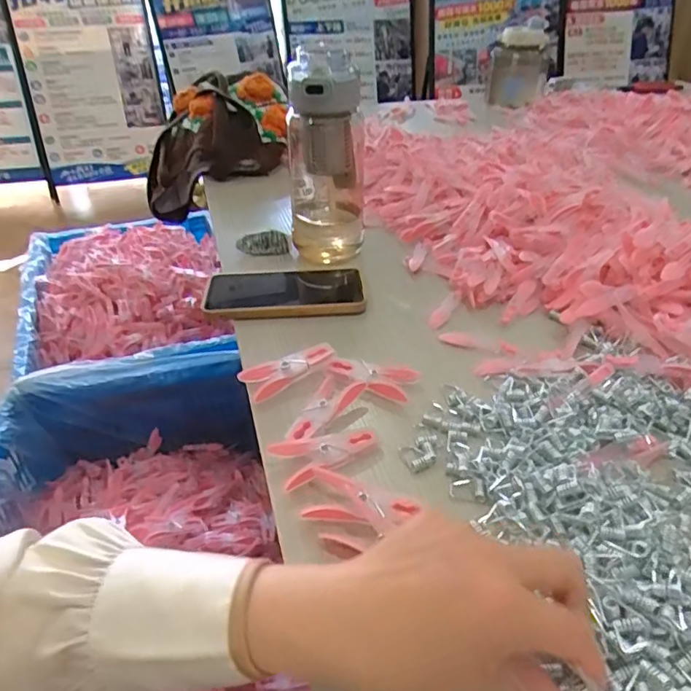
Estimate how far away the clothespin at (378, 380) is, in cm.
45.3
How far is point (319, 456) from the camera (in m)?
0.378
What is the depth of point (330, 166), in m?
0.546
